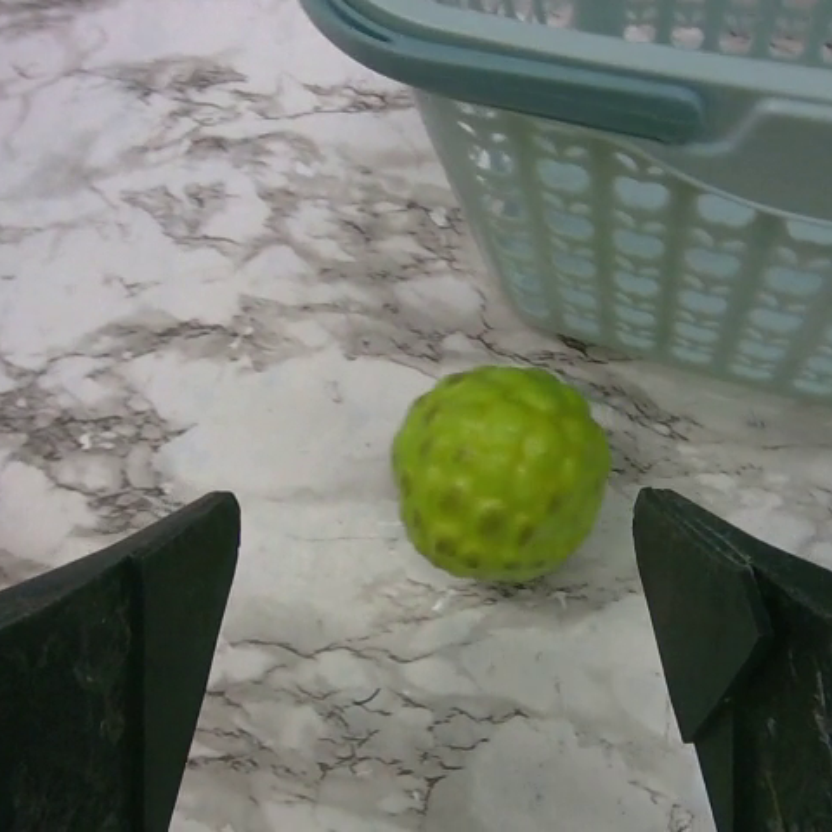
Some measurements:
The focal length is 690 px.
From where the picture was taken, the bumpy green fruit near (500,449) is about 204 mm away.
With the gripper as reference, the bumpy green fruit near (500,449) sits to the right.
